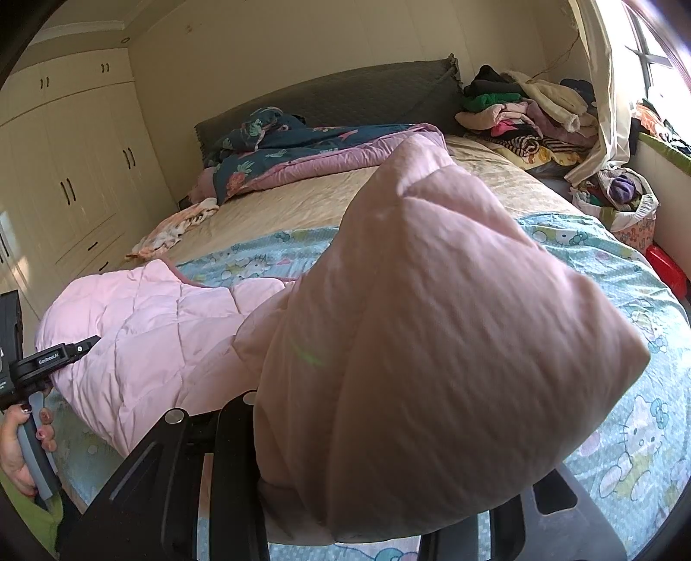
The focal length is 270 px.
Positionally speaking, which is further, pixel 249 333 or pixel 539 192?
pixel 539 192

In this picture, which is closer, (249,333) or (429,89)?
(249,333)

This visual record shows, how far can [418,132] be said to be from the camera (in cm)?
105.2

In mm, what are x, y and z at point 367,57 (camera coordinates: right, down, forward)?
(184, -1739, 1480)

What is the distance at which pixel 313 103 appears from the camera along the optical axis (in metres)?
1.59

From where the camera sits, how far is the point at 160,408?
12.2cm

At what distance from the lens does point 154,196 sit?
6.946 ft

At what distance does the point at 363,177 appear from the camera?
969 mm

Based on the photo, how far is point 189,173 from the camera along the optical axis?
218.6 centimetres

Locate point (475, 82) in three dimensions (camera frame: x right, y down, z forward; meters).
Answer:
(0.786, -1.202, 1.095)

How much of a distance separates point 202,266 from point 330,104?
158.6cm

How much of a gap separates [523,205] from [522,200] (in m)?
0.04

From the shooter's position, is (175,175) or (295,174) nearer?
(295,174)

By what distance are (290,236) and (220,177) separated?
3.338ft

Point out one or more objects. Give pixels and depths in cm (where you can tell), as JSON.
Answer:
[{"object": "blanket", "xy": [432, 336]}, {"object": "grey headboard", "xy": [354, 94], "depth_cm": 152.6}, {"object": "light blue cartoon-print sheet", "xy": [626, 302]}, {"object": "bed", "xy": [328, 194], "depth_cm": 87.2}]

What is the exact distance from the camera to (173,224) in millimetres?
1054

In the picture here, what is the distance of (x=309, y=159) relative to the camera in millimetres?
1130

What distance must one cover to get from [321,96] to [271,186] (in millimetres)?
973
